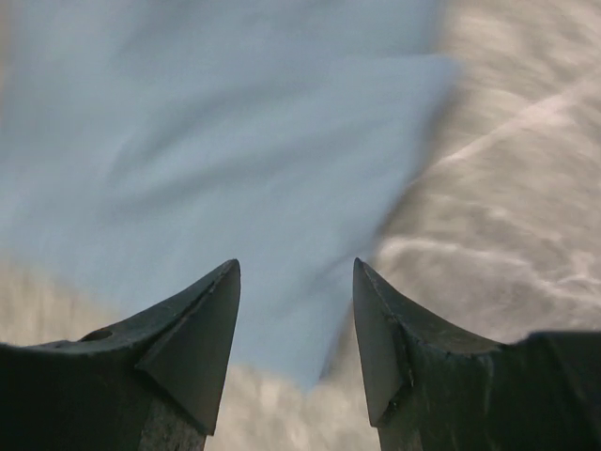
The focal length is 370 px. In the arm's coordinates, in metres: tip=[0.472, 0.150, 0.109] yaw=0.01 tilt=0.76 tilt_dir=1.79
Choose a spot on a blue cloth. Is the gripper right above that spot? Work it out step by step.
Blue cloth: at (182, 136)
Going straight down, the gripper lands at: (330, 232)
Gap right in the picture ≈ -0.101 m
Gap up in the picture ≈ 0.063 m
Picture right, in the arm's axes = (cos(yaw), sin(yaw)) = (cos(0.01), sin(0.01)) = (1.000, 0.010)
Picture up, in the arm's axes = (-sin(yaw), cos(yaw)) = (-0.010, 1.000)
Move = gap right * picture right + gap up * picture up = -0.101 * (1.000, 0.010) + 0.063 * (-0.010, 1.000) = (-0.102, 0.062) m
New position = tip + move = (0.472, 0.150) + (-0.102, 0.062) = (0.370, 0.212) m
Length of the move = sqrt((-0.102)^2 + 0.062^2) = 0.119 m
Lined up (within 0.02 m)? 0.119 >= 0.02, so no
